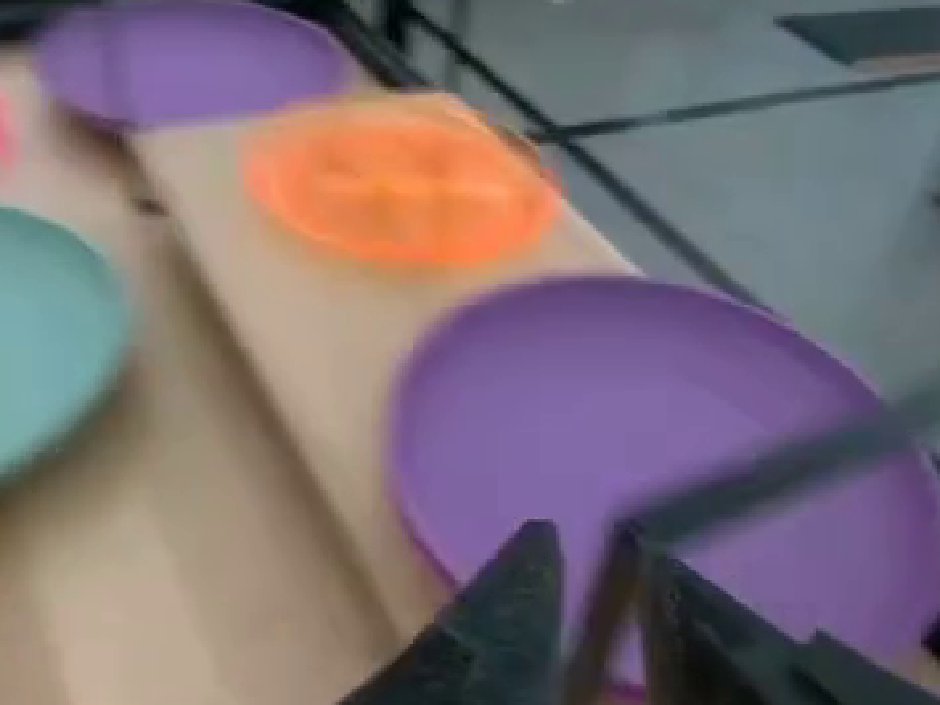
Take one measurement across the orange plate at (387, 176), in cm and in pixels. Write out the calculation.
Physical span ≈ 15.4 cm
Edge pixels: (247, 181), (552, 181)
Span in the image = 552 - 247 = 305 px
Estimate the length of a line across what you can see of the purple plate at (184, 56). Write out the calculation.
Physical span ≈ 19.2 cm
Edge pixels: (35, 60), (348, 60)
Span in the image = 348 - 35 = 313 px
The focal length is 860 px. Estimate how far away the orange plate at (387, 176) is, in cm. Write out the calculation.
Depth = focal length * physical span / span in the image = 860 * 15.4 / 305 = 43.4 cm
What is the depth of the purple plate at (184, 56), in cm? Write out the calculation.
Depth = focal length * physical span / span in the image = 860 * 19.2 / 313 = 52.8 cm
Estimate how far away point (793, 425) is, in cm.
32.4
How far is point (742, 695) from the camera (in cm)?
6.9
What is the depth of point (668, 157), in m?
2.376
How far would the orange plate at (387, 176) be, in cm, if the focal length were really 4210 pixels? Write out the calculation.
Depth = focal length * physical span / span in the image = 4210 * 15.4 / 305 = 212.6 cm
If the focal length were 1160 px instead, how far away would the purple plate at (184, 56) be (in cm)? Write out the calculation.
Depth = focal length * physical span / span in the image = 1160 * 19.2 / 313 = 71.2 cm
